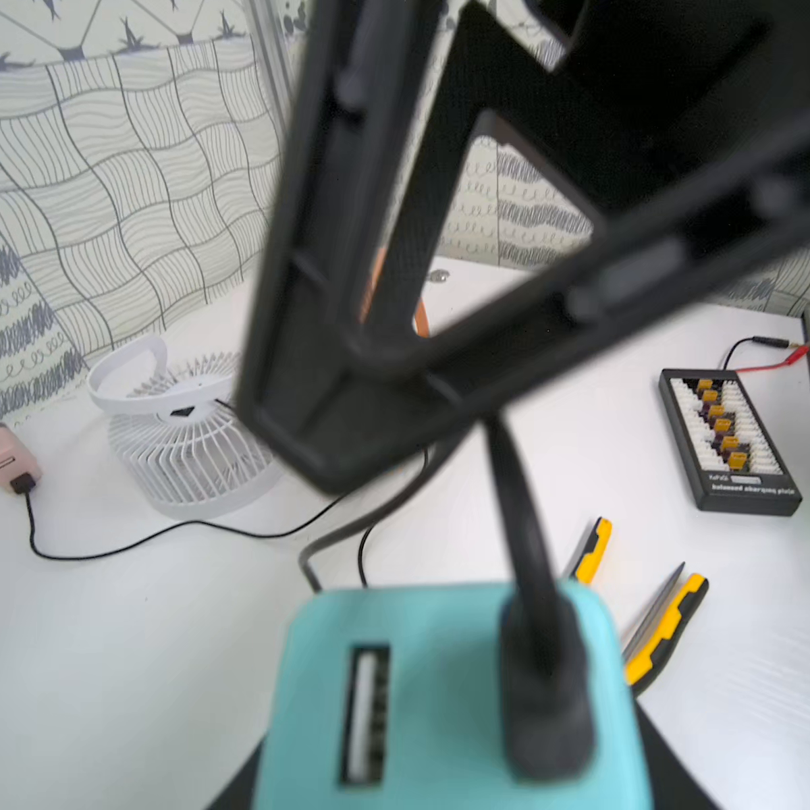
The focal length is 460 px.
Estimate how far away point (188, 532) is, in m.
0.355
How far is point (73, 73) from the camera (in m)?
0.460
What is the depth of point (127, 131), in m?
0.515
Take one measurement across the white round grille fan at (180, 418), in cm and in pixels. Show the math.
Physical size: about 16.2 cm
Opposite edges: (148, 335), (218, 514)
Size in the image = sqrt((218 - 148)^2 + (514 - 335)^2) = 192 px
